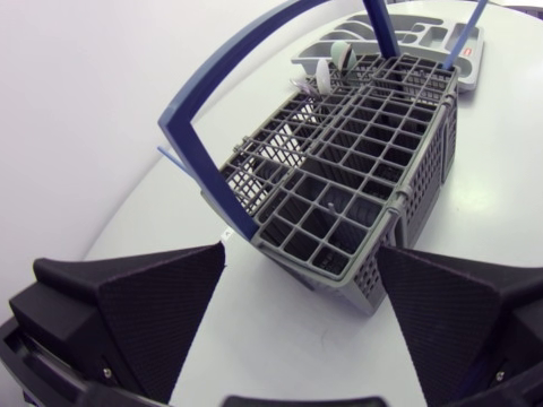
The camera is 23.7 cm above the tabletop.
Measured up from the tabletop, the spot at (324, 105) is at 12.0 cm.
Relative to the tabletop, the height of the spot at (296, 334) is 0.0 cm.
